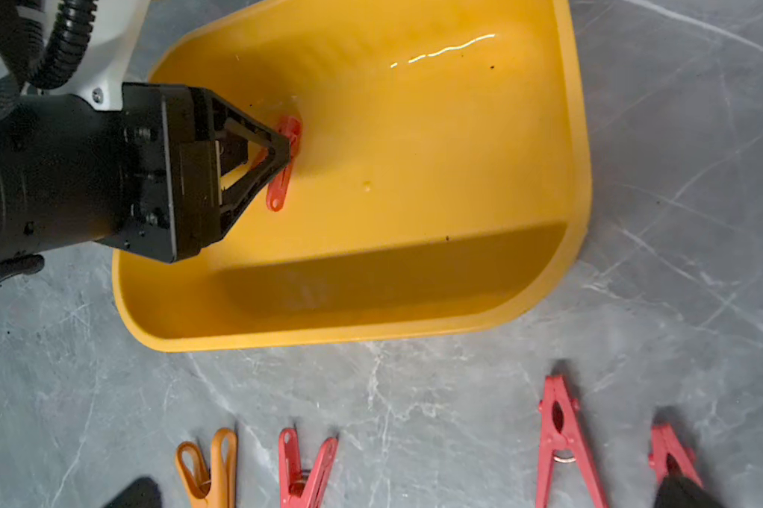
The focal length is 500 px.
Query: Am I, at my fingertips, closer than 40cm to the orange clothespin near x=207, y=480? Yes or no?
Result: yes
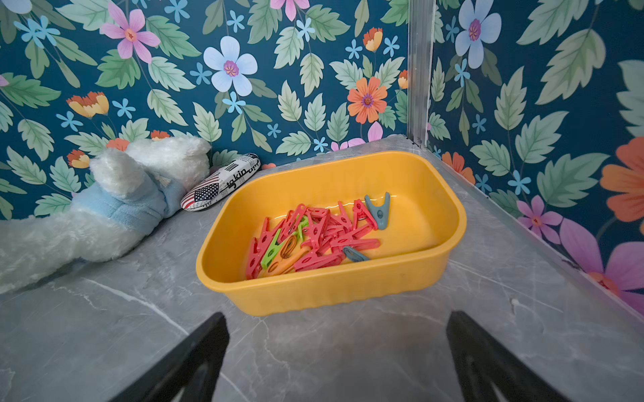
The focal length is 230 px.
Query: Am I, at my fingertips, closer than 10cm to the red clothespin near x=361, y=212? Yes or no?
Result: no
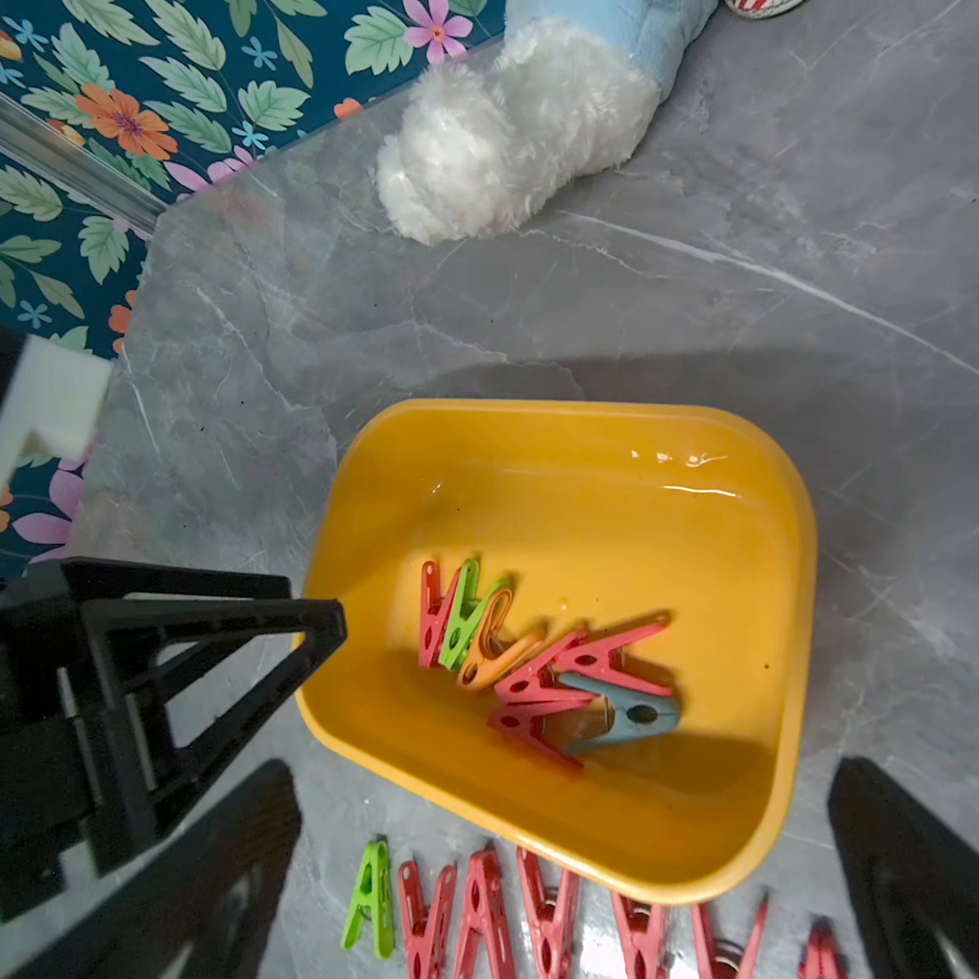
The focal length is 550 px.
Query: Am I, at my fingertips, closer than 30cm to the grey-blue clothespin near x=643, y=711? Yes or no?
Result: yes
